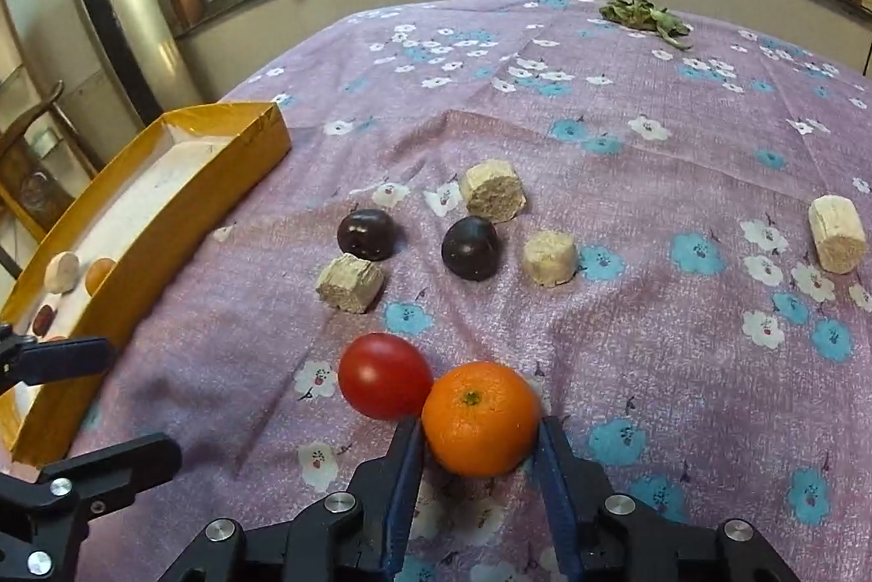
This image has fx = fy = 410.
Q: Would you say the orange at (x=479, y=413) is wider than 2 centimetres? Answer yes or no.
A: Yes.
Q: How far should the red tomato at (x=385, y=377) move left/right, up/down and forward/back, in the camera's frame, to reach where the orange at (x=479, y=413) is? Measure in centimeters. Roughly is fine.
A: Right by 3 centimetres, down by 1 centimetre, back by 2 centimetres.
